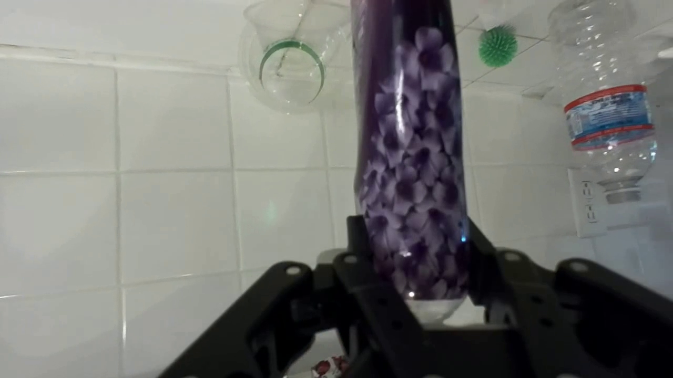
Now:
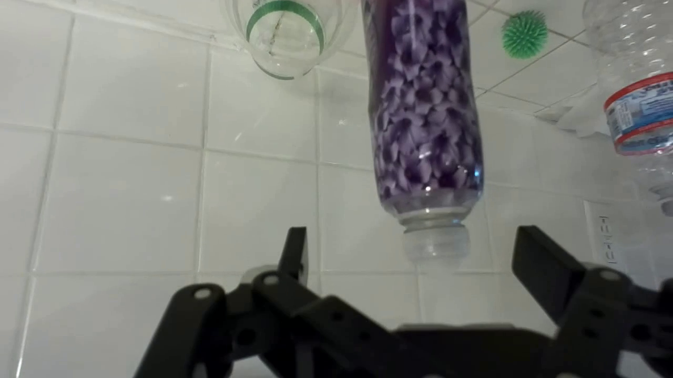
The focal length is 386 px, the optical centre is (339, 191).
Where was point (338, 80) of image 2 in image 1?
[339, 90]
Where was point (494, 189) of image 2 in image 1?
[483, 170]
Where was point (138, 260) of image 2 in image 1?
[195, 265]
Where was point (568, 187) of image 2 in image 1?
[552, 158]
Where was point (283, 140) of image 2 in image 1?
[296, 152]
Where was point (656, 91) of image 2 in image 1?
[600, 104]
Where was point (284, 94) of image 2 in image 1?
[294, 111]
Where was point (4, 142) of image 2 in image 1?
[83, 186]
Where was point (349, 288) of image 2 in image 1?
hidden
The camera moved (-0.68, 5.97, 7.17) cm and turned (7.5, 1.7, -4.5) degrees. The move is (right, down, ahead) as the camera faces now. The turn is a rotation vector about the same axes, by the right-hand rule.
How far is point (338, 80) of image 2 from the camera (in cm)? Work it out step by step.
Match in image 1: (339, 90)
Lens distortion: small
With the camera's turn undone = (339, 90) rotated by (-7.5, -1.7, 4.5) degrees = (333, 142)
Shift in y = 142 - 80 = 62 px
Pixels from centre = 142 - 191 = -49 px
Depth = (focal length × move down - pixels from centre × move ahead) / shift = (386 × 5.97 - (-49) × 7.17) / 62 = (2304.42 - (-351.33)) / 62 = 2655.75 / 62 = 42.8 cm
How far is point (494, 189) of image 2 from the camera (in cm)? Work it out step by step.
Match in image 1: (483, 170)
Lens distortion: small
With the camera's turn undone = (483, 170) rotated by (-7.5, -1.7, 4.5) degrees = (470, 231)
Shift in y = 231 - 189 = 42 px
Pixels from centre = 231 - 191 = 40 px
Depth = (focal length × move down - pixels from centre × move ahead) / shift = (386 × 5.97 - 40 × 7.17) / 42 = (2304.42 - 286.8) / 42 = 2017.62 / 42 = 48.0 cm
